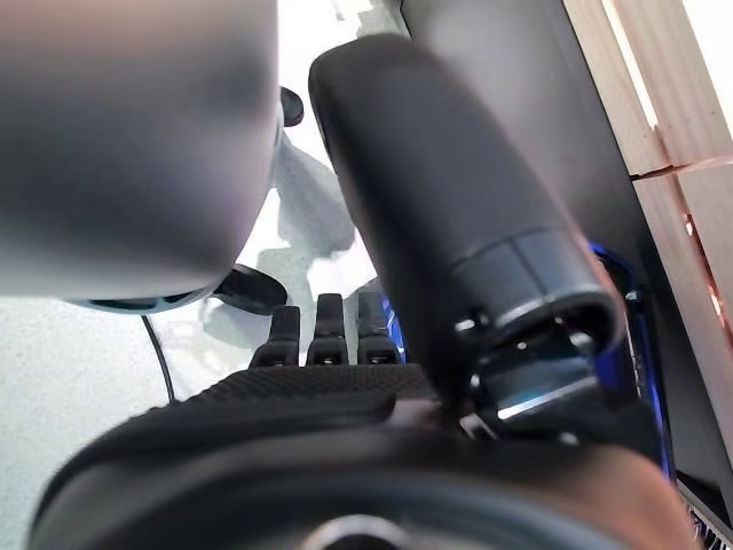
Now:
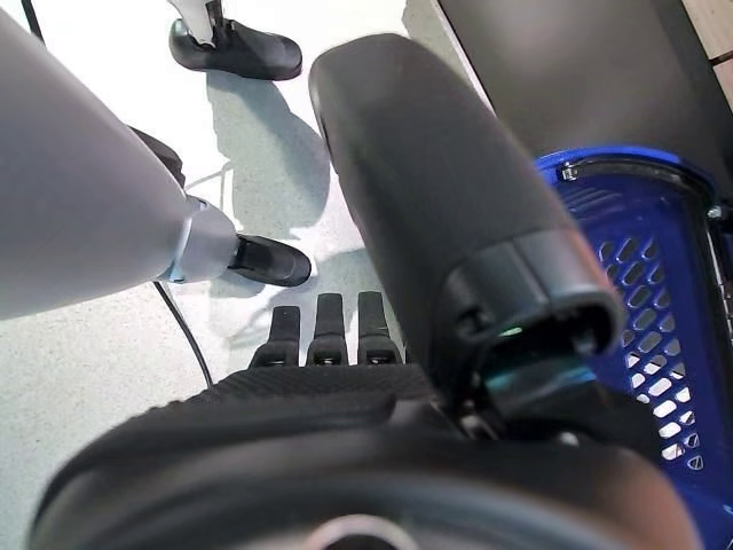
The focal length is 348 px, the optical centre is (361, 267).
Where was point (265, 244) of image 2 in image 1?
[246, 273]
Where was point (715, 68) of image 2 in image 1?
[634, 182]
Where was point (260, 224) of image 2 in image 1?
[245, 254]
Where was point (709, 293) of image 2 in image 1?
[624, 364]
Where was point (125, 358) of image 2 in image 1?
[92, 368]
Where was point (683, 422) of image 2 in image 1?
hidden
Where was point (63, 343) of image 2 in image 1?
[32, 347]
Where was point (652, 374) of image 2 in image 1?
hidden
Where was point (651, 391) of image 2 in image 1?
hidden
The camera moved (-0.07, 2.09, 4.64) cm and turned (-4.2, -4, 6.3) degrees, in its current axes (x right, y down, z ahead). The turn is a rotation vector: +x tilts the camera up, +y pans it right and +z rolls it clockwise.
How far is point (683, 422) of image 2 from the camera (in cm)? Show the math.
Same point in image 1: hidden, so can't triangulate
Depth by eye ≈ 37.8 cm
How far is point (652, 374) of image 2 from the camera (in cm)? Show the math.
Same point in image 1: hidden, so can't triangulate
Depth by eye ≈ 39.9 cm
